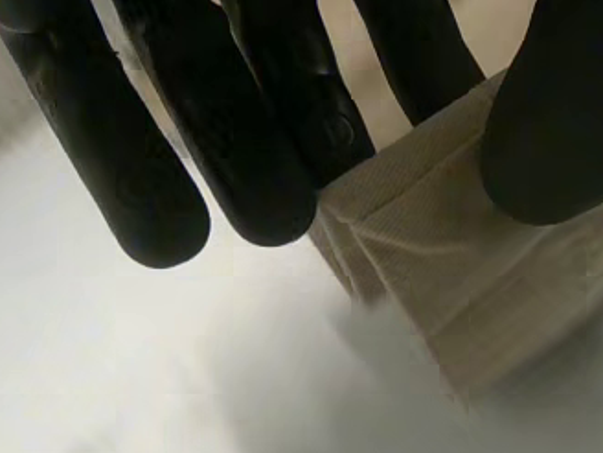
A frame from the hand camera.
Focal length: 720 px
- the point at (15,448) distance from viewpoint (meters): 0.28
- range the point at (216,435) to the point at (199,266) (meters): 0.10
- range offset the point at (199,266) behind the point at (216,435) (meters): 0.09
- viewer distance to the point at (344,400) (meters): 0.20
